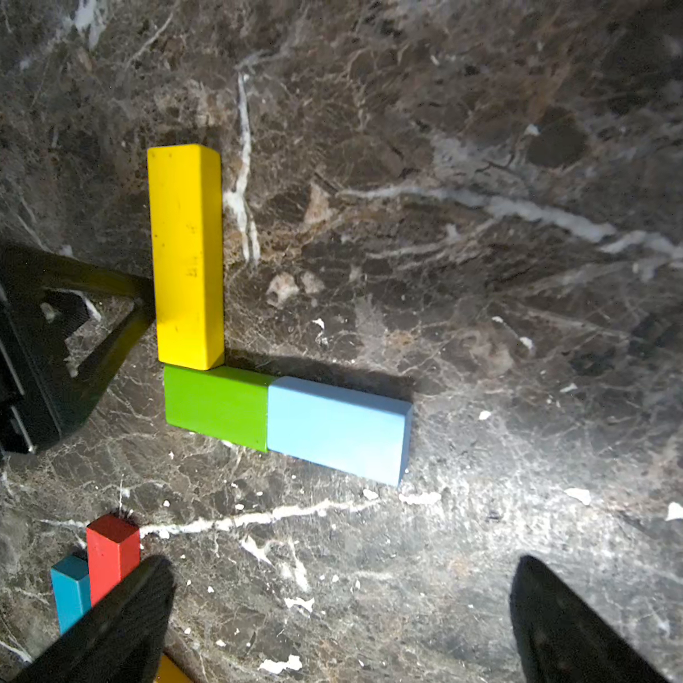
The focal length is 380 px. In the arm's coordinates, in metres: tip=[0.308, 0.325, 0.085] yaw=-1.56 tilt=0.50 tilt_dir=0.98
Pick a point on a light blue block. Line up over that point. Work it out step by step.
Light blue block: pixel (338, 428)
Spot straight below the gripper: (402, 465)
Error right in the image: about -0.026 m
Error up in the image: about 0.009 m
Image right, in the arm's axes = (cos(yaw), sin(yaw)) = (cos(-1.56), sin(-1.56)) = (0.011, -1.000)
Image up, in the arm's axes = (-sin(yaw), cos(yaw)) = (1.000, 0.011)
Move = error right * image right + error up * image up = -0.026 * (0.011, -1.000) + 0.009 * (1.000, 0.011) = (0.009, 0.026) m
New position = tip + move = (0.308, 0.325) + (0.009, 0.026) = (0.317, 0.351) m
Distance to move = sqrt(0.009^2 + 0.026^2) = 0.028 m
Lined up before moving (within 0.02 m)? 0.028 >= 0.02, so no
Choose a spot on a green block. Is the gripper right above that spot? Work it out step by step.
Green block: pixel (216, 402)
Spot straight below the gripper: (402, 465)
Error right in the image: about -0.086 m
Error up in the image: about 0.012 m
Image right, in the arm's axes = (cos(yaw), sin(yaw)) = (cos(-1.56), sin(-1.56)) = (0.011, -1.000)
Image up, in the arm's axes = (-sin(yaw), cos(yaw)) = (1.000, 0.011)
Move = error right * image right + error up * image up = -0.086 * (0.011, -1.000) + 0.012 * (1.000, 0.011) = (0.011, 0.086) m
New position = tip + move = (0.308, 0.325) + (0.011, 0.086) = (0.319, 0.411) m
Distance to move = sqrt(0.011^2 + 0.086^2) = 0.087 m
Lined up (within 0.02 m)? 0.087 >= 0.02, so no
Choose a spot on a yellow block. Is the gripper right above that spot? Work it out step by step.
Yellow block: pixel (186, 167)
Spot straight below the gripper: (402, 465)
Error right in the image: about -0.095 m
Error up in the image: about 0.107 m
Image right, in the arm's axes = (cos(yaw), sin(yaw)) = (cos(-1.56), sin(-1.56)) = (0.011, -1.000)
Image up, in the arm's axes = (-sin(yaw), cos(yaw)) = (1.000, 0.011)
Move = error right * image right + error up * image up = -0.095 * (0.011, -1.000) + 0.107 * (1.000, 0.011) = (0.106, 0.096) m
New position = tip + move = (0.308, 0.325) + (0.106, 0.096) = (0.414, 0.421) m
Distance to move = sqrt(0.106^2 + 0.096^2) = 0.143 m
Lined up (within 0.02 m)? 0.143 >= 0.02, so no
